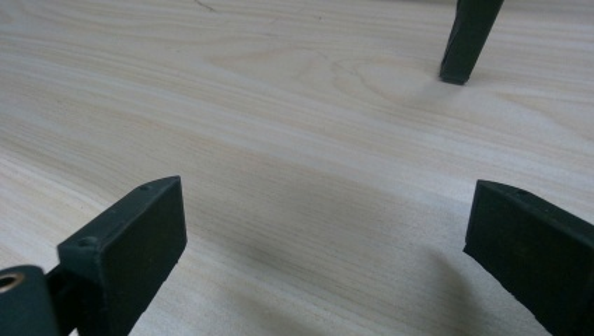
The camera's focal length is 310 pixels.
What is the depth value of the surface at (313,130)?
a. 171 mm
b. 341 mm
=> a
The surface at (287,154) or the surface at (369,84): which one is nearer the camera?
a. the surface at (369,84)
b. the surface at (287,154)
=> b
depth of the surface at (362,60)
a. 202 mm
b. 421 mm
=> a
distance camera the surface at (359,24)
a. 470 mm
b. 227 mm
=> b
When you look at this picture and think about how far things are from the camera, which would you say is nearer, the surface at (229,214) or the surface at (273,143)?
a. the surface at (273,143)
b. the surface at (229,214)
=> b
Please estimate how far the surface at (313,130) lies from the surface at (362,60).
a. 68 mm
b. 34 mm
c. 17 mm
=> a
